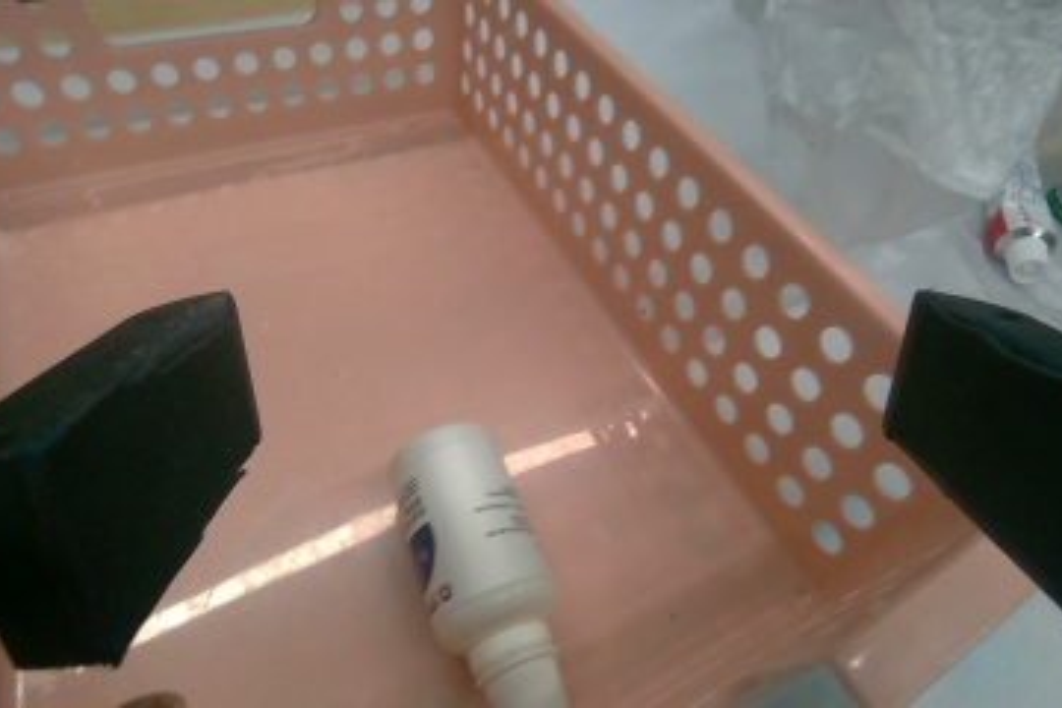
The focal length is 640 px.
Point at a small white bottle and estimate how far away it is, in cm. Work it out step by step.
Pixel: (476, 556)
Edges: (426, 593), (541, 553)
Span in pixels = √((541 − 426)² + (593 − 553)²) = 122 px
Physical span ≈ 2.8 cm
Depth = focal length × physical span / span in pixels = 640 × 2.8 / 122 = 14.7 cm
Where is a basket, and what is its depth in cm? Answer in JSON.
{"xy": [738, 296], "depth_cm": 17.4}
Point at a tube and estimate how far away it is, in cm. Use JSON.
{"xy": [1019, 234], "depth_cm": 27.5}
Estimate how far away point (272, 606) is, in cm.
16.5
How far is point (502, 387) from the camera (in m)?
0.214
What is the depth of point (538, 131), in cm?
24.3
